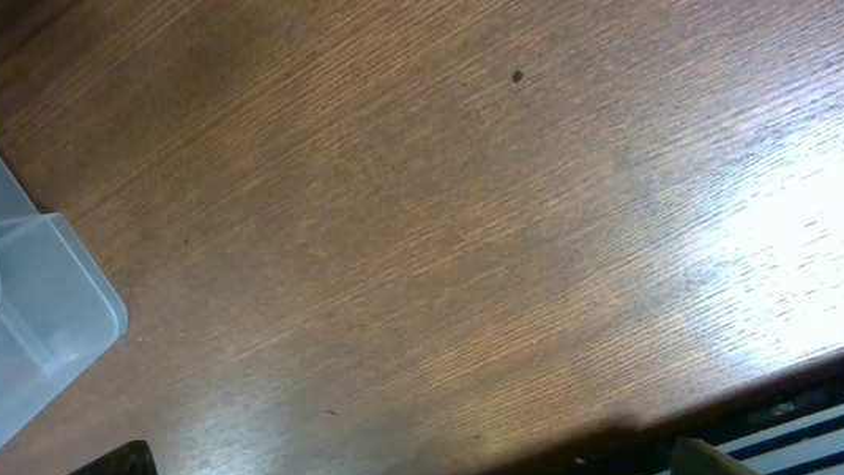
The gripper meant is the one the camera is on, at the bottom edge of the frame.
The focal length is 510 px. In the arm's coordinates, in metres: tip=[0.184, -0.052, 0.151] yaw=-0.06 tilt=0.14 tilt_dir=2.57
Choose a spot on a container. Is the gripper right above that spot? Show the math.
Container: at (13, 305)
Going straight down, the gripper lands at: (445, 237)
Offset right in the picture: about -0.247 m
Offset up in the picture: about -0.048 m
Picture right, in the arm's axes = (cos(yaw), sin(yaw)) = (cos(-0.06), sin(-0.06)) = (0.998, -0.060)
Picture up, in the arm's axes = (-sin(yaw), cos(yaw)) = (0.060, 0.998)
Move = offset right * picture right + offset up * picture up = -0.247 * (0.998, -0.060) + (-0.048) * (0.060, 0.998) = (-0.249, -0.033) m
Goal = tip + move = (0.184, -0.052) + (-0.249, -0.033) = (-0.065, -0.085) m
Distance to move = sqrt((-0.249)^2 + (-0.033)^2) = 0.251 m
Lined up (within 0.02 m)? 0.251 >= 0.02, so no
